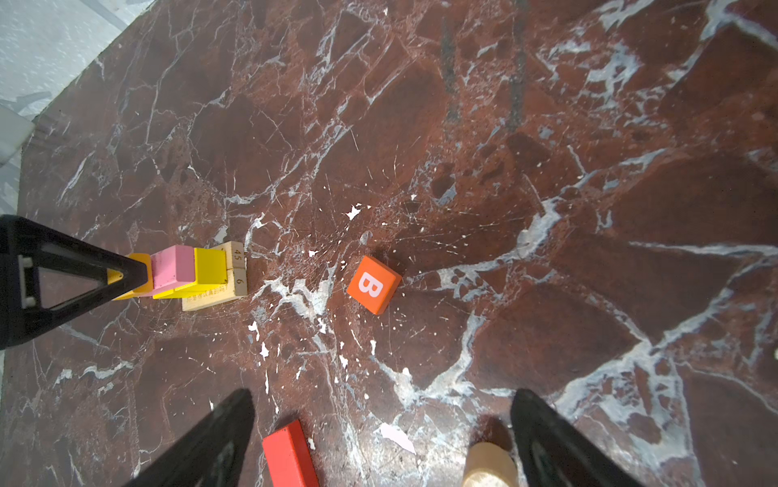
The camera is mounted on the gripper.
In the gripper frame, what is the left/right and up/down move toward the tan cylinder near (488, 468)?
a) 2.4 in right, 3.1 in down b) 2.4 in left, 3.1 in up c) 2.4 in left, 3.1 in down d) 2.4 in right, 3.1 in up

a) 2.4 in right, 3.1 in down

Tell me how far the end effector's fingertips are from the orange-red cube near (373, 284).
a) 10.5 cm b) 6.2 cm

a) 10.5 cm

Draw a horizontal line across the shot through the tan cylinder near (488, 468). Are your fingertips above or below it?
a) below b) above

b) above

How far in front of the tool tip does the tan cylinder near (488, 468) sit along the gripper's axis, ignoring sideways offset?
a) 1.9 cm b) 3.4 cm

a) 1.9 cm

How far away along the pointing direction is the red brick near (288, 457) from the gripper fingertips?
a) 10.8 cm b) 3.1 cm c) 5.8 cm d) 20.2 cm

c) 5.8 cm

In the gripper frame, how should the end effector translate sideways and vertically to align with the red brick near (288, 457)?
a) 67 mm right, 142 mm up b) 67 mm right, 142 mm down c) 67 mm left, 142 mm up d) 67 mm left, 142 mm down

d) 67 mm left, 142 mm down

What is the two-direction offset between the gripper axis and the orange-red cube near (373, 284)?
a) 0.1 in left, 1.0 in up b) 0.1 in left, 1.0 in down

b) 0.1 in left, 1.0 in down

